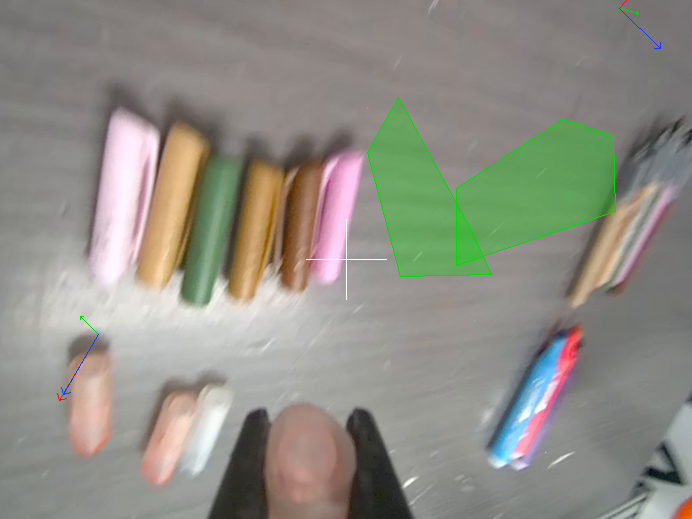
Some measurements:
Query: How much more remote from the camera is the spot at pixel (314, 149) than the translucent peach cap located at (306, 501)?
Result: About 107 millimeters.
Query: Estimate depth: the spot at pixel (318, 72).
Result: Close to 171 millimeters.
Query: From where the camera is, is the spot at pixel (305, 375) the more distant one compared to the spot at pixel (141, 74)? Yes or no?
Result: Yes.
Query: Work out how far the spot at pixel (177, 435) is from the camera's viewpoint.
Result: Somewhere near 210 millimeters.
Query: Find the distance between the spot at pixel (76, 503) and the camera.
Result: About 214 millimeters from the camera.
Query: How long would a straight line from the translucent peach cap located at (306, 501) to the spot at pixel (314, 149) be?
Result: Looks like 135 millimeters.
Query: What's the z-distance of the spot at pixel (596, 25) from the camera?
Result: It's roughly 243 millimeters from the lens.
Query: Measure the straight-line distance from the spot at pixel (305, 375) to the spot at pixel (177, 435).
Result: My estimate is 73 millimeters.
